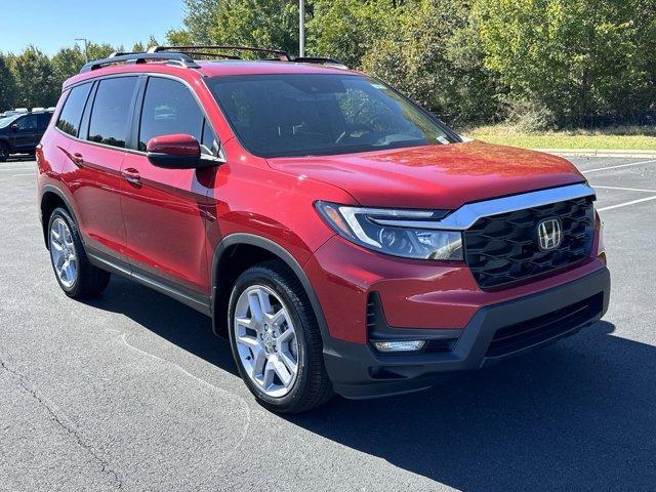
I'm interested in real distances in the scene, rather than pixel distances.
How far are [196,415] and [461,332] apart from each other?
158cm

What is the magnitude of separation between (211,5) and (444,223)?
2182 inches

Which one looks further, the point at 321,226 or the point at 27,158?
the point at 27,158

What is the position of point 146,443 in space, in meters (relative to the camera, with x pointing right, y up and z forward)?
(-0.91, -0.99, 3.43)

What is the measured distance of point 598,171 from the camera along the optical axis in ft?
47.2

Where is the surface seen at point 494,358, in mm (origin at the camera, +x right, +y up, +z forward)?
(765, -515, 3141)

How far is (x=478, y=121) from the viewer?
28.8m

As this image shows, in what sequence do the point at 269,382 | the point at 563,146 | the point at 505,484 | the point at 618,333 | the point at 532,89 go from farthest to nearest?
the point at 532,89 > the point at 563,146 > the point at 618,333 > the point at 269,382 > the point at 505,484

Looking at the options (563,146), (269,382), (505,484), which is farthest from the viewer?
(563,146)

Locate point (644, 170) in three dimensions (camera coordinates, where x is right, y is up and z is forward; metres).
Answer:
(6.59, 1.57, 14.26)

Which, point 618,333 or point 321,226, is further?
point 618,333

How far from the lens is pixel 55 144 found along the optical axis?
5.85 meters

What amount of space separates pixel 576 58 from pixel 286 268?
21349 mm

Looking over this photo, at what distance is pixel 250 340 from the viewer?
3.81 metres

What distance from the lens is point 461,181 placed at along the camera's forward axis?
319cm

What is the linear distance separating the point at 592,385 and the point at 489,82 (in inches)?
1017

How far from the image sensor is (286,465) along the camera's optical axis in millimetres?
3197

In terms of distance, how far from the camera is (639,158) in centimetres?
1686

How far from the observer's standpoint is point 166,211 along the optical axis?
423cm

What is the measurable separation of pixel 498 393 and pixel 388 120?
1905mm

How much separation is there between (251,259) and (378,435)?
3.84 feet

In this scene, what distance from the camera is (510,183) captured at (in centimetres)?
327
